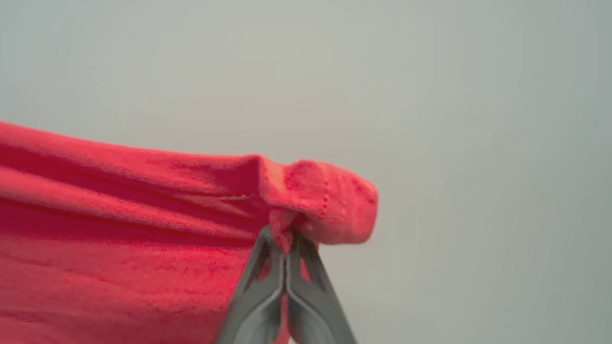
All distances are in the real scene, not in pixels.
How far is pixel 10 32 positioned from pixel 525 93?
55.1 centimetres

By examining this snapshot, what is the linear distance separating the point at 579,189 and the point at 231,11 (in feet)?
1.15

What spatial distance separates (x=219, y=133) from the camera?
1.216 feet

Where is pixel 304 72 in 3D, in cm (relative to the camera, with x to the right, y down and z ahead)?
(-0.2, -9.1, 34.5)

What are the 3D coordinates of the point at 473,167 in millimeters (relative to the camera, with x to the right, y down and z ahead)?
(151, -3, 344)

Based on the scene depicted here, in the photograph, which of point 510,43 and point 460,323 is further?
point 460,323

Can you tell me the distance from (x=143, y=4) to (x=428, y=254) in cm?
37.9

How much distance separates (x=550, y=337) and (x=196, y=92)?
1.438ft

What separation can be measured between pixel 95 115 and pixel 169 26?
14.1 cm

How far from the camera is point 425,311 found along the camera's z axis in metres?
0.39

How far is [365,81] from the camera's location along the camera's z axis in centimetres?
33.9

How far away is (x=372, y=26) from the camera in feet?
1.08

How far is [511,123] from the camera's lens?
12.98 inches

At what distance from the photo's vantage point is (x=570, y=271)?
355mm

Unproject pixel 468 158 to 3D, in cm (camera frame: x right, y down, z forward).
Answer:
(14.6, -1.1, 34.2)

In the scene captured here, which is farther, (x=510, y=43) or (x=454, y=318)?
(x=454, y=318)

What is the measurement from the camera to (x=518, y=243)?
1.165 feet

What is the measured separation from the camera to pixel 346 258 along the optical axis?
387 mm

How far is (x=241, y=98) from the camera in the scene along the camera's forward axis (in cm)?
35.9

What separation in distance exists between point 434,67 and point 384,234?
0.16 m

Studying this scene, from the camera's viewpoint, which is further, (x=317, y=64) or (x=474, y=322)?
(x=474, y=322)
